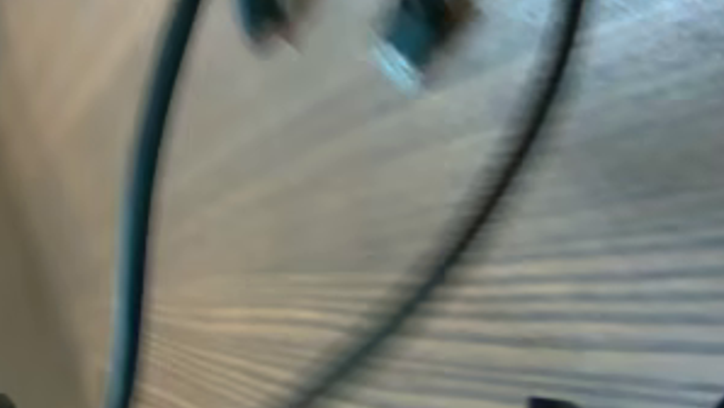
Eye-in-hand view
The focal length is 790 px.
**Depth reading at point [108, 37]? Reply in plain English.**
Seen from the camera, point [108, 37] lies at a depth of 15.7 in.

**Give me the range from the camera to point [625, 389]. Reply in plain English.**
The estimated depth of point [625, 389] from the camera is 7.5 in.

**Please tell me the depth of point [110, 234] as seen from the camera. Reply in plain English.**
In this image, the depth of point [110, 234] is roughly 20.8 in.

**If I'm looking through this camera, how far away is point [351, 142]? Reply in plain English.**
Point [351, 142] sits 9.7 in from the camera.

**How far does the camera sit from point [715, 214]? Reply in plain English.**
The depth of point [715, 214] is 6.1 in.

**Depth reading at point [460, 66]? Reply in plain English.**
The estimated depth of point [460, 66] from the camera is 7.7 in.

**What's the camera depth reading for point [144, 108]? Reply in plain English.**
From the viewpoint of this photo, point [144, 108] is 14.8 in away.

